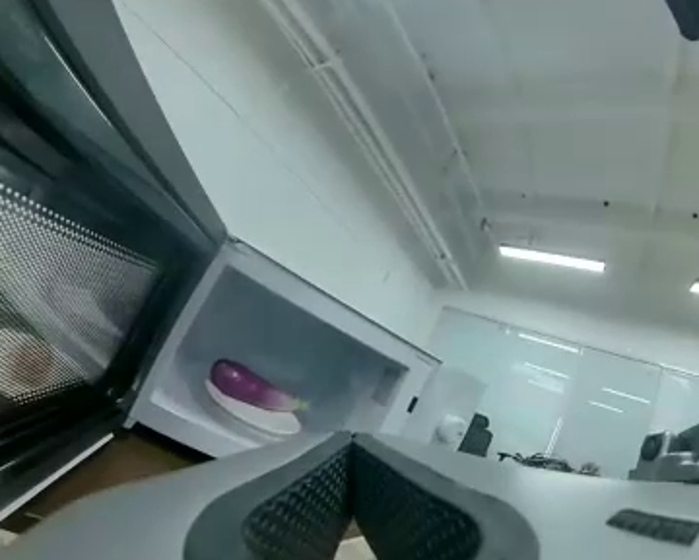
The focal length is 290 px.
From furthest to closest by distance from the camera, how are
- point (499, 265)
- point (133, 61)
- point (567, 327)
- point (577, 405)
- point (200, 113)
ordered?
point (499, 265), point (567, 327), point (577, 405), point (200, 113), point (133, 61)

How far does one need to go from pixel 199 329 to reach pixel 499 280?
4.528m

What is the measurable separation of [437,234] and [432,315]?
1507 mm

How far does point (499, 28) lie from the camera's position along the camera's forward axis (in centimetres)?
188.5

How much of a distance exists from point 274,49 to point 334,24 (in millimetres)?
612

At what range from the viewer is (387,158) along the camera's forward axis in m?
2.820

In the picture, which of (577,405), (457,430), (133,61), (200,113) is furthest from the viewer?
(577,405)

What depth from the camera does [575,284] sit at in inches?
138.85

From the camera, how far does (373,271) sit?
3.621 m

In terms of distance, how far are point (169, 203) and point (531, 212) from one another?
4154 mm

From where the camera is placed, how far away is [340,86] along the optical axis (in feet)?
7.376

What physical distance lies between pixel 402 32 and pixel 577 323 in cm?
390.0

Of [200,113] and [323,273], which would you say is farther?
[323,273]

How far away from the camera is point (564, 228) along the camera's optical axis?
10.553 ft

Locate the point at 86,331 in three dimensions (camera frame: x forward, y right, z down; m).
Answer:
(0.159, -0.178, 0.035)

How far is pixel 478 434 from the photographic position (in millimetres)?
3020

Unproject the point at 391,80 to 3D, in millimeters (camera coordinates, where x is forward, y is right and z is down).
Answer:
(2583, 408, -1993)

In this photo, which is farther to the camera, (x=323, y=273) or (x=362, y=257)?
(x=362, y=257)

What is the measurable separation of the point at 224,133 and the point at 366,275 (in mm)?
2180

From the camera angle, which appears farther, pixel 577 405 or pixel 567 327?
pixel 567 327

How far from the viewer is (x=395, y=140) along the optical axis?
9.842ft

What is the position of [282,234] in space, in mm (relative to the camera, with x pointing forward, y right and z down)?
(2668, -622, -424)

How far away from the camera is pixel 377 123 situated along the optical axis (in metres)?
2.449
